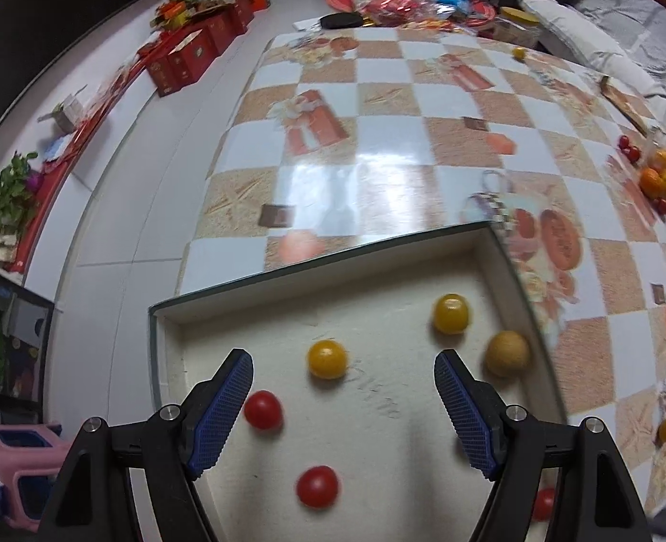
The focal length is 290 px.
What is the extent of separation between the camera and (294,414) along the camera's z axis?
0.149 metres

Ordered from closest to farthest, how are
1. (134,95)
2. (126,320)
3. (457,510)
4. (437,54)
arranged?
(457,510)
(437,54)
(126,320)
(134,95)

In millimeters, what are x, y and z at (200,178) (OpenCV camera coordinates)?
(-521, -362, 1032)

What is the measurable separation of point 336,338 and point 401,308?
1.64 inches

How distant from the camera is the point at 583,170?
7.92 inches

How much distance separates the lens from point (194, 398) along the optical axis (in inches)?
3.21

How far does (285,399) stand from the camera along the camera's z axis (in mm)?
153

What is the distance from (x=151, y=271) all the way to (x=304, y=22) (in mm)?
1490

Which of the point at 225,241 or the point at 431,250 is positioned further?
the point at 225,241

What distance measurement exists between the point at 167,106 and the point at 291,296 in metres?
1.809

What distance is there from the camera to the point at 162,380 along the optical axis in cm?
13.9

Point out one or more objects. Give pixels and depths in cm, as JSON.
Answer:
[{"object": "shallow white tray", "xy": [321, 282], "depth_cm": 16.9}]

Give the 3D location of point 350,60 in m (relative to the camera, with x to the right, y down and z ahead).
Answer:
(0.019, -0.265, 0.302)

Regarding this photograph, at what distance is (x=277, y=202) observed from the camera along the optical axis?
215 mm

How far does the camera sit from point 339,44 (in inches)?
12.76

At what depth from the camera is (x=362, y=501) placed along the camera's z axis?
12.5 cm

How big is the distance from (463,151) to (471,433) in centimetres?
22.5

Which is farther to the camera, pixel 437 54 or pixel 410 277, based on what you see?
pixel 437 54
